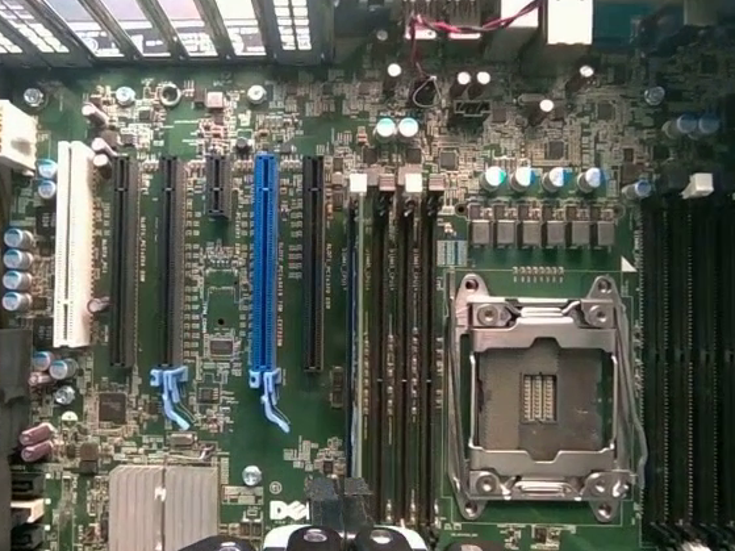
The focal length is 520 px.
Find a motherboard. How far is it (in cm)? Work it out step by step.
Pixel: (192, 307)
Edges: (19, 323), (650, 322)
Span in pixels = sqrt((650 - 19)**2 + (323 - 322)**2) = 631 px
Real span ~ 27.5 cm
Distance = focal length * real span / span in pixels = 520 * 27.5 / 631 = 22.7 cm
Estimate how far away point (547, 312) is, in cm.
21.5
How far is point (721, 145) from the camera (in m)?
0.22
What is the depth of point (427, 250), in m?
0.22
